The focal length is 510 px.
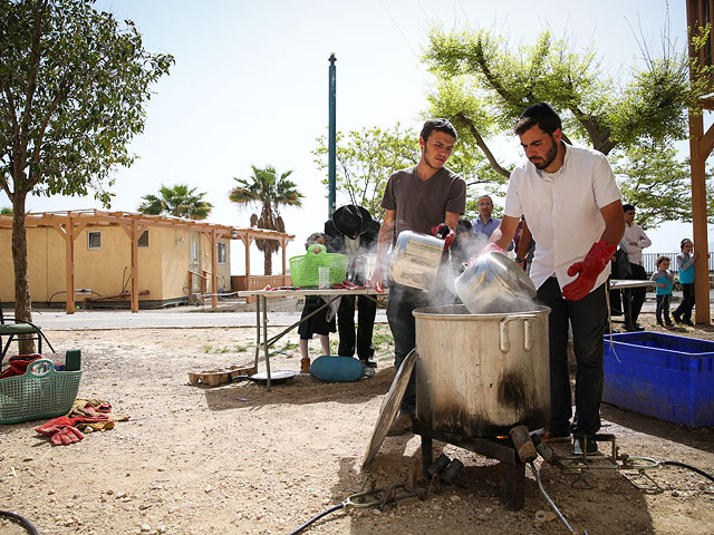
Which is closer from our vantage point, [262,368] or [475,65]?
[262,368]

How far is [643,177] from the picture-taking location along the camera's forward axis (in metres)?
21.6

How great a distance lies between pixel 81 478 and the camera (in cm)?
261

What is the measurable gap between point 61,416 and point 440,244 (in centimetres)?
306

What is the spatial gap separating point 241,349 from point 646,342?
16.1 feet

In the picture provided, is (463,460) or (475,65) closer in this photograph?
(463,460)

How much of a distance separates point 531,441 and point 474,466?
2.17ft

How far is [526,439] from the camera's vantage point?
202 cm

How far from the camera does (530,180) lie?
275 cm

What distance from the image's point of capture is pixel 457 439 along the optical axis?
219cm

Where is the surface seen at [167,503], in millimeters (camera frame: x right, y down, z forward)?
(-856, 1069, 2293)

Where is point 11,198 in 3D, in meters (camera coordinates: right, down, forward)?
(-4.02, -0.80, 5.89)

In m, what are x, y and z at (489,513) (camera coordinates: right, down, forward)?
(0.54, 1.01, 2.08)

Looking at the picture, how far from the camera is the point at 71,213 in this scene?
50.5ft

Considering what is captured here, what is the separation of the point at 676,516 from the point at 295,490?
5.29ft

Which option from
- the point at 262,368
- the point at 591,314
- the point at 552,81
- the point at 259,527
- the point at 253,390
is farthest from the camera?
the point at 552,81

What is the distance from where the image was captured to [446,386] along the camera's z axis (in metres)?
2.20

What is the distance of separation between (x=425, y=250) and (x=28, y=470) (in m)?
2.44

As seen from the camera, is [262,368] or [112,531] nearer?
[112,531]

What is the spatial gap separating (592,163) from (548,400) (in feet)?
3.95

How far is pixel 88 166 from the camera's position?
613 centimetres

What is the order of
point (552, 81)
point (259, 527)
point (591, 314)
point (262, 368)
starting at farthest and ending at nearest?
point (552, 81), point (262, 368), point (591, 314), point (259, 527)

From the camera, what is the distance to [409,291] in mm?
3051
